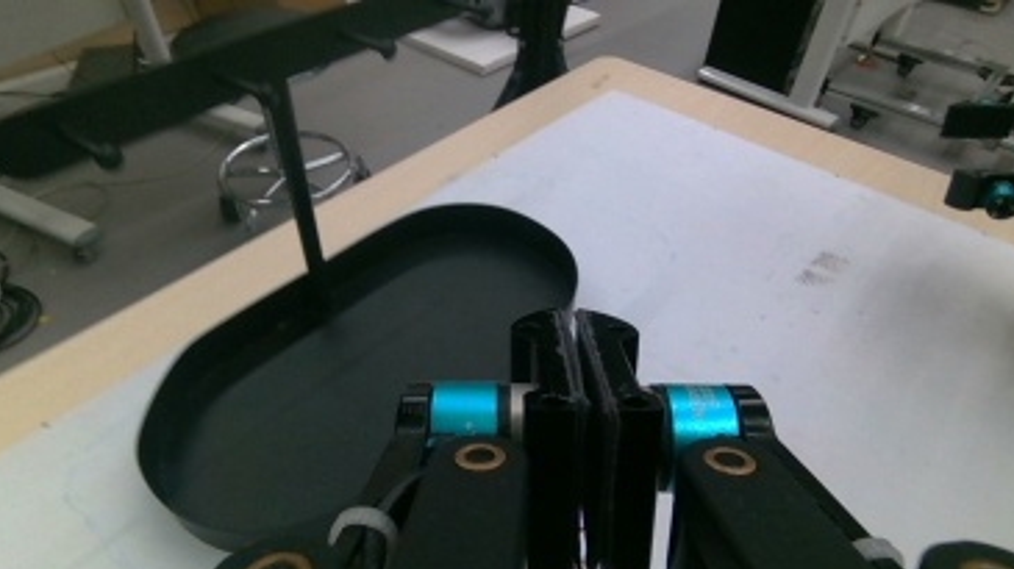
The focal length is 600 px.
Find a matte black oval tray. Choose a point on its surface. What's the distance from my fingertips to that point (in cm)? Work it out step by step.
Where the fingertips would meet: at (566, 367), depth ~ 11.2 cm
Matte black oval tray: at (268, 423), depth ~ 35.2 cm
Ahead = object depth - fingertip depth = 35.2 - 11.2 = 24.0 cm
Right of the fingertips ~ -15.1 cm
Down from the fingertips ~ 4.7 cm
Total distance = sqrt(ahead**2 + right**2 + down**2) = sqrt(24.0**2 + (-15.1)**2 + 4.7**2) = 28.7 cm
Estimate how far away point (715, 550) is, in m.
0.06
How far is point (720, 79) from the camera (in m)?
2.16
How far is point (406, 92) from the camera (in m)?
2.06
